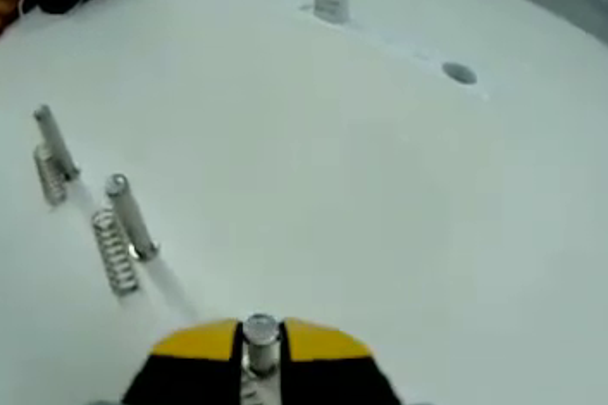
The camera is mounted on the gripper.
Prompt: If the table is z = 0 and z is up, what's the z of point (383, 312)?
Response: 0 mm

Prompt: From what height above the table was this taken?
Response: 173 mm

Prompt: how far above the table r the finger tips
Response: 42 mm

